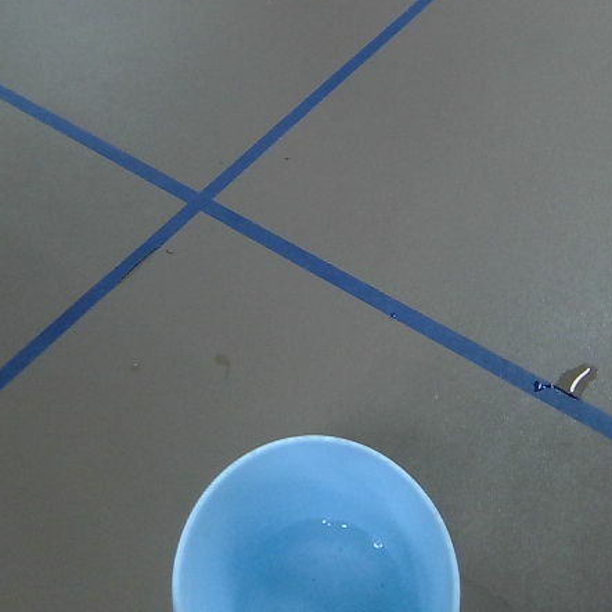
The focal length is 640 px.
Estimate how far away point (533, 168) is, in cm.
36.8
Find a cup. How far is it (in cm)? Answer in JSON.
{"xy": [313, 522], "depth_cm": 23.6}
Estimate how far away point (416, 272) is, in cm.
33.1
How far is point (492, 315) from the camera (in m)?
0.312
